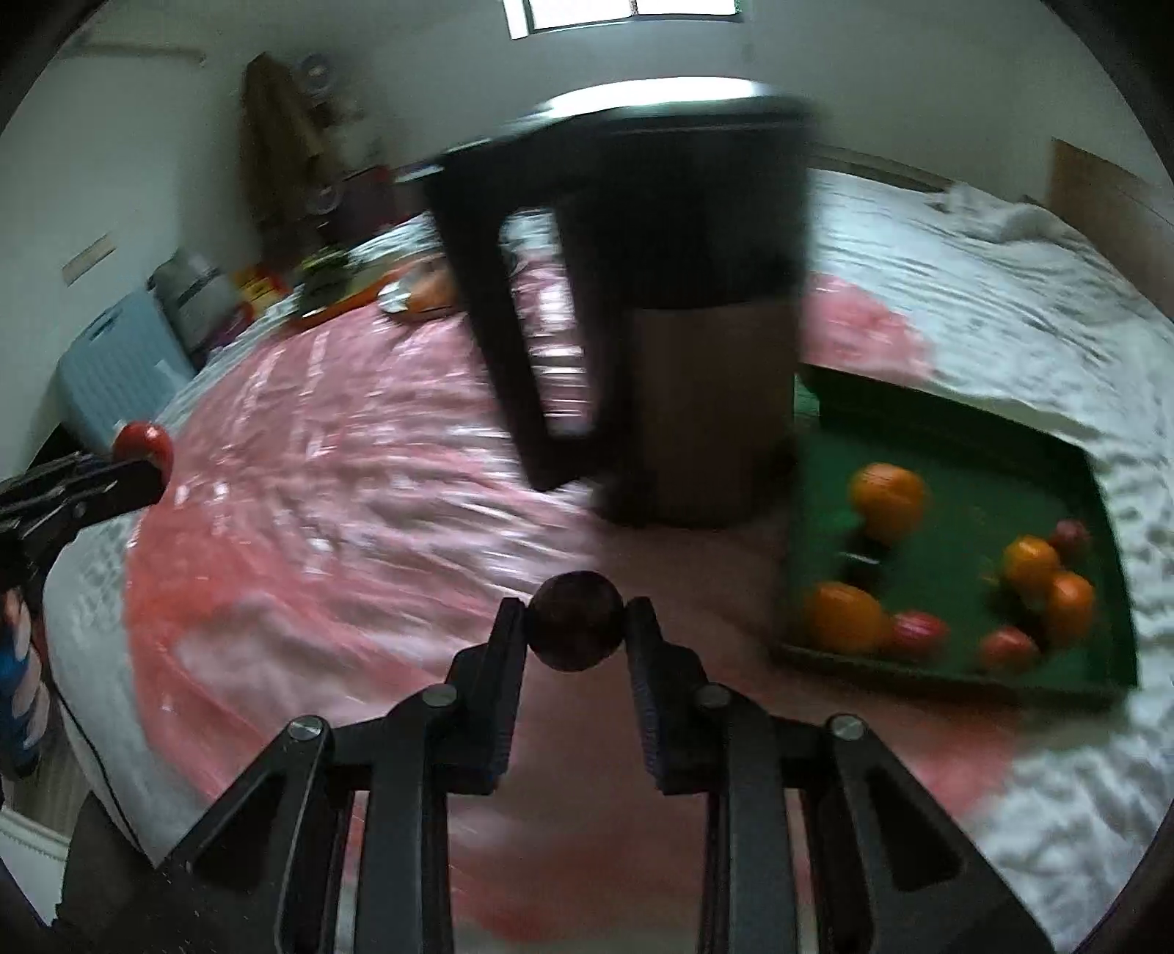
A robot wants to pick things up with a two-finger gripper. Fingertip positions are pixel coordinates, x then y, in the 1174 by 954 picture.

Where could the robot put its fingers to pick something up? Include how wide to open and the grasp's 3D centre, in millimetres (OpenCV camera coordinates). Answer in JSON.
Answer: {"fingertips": [[852, 467], [913, 573]], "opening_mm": 87, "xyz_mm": [182, 14, 223]}

